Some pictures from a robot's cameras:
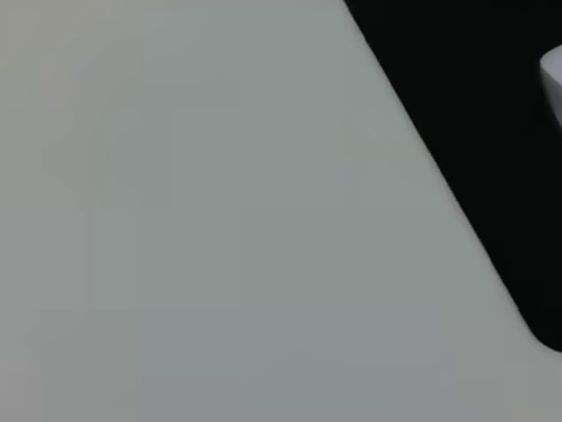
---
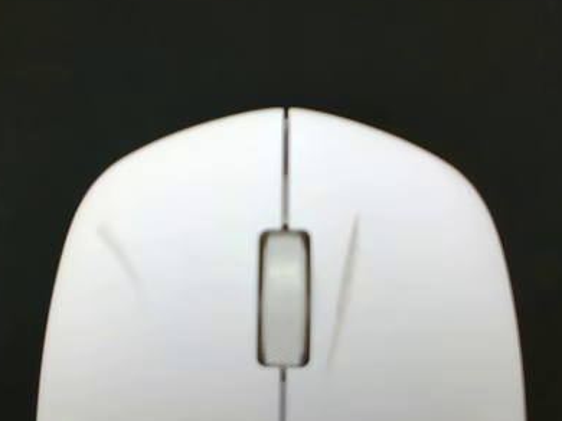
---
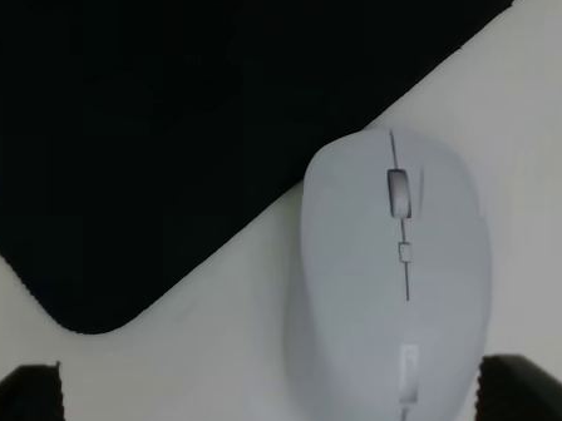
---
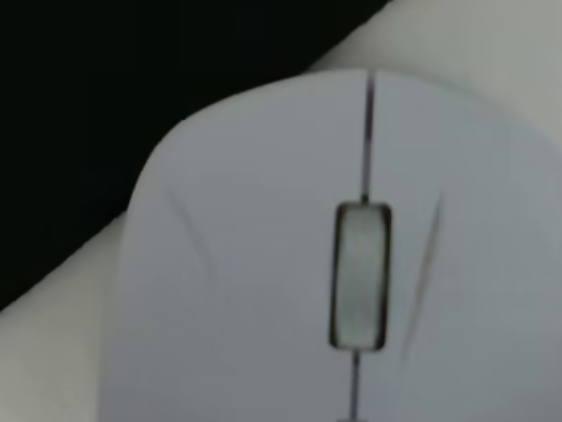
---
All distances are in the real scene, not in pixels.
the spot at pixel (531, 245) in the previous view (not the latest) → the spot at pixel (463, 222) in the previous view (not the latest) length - 4.5 centimeters
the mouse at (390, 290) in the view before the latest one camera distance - 23.0 centimeters
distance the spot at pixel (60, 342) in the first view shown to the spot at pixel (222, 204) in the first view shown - 10.8 centimeters
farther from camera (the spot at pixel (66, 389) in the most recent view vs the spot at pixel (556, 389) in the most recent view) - the spot at pixel (66, 389) in the most recent view
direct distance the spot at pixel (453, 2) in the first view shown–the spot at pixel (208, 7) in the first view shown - 15.0 centimeters
